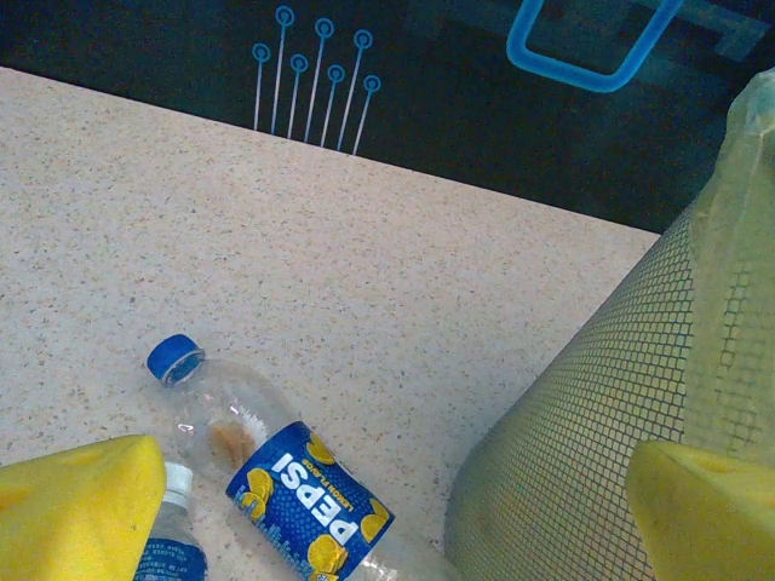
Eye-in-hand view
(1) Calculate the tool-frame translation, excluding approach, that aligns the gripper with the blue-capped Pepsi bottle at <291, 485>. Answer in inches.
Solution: 2.1 in to the left and 5.1 in down
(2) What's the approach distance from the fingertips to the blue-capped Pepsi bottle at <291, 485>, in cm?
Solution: ~10.2 cm
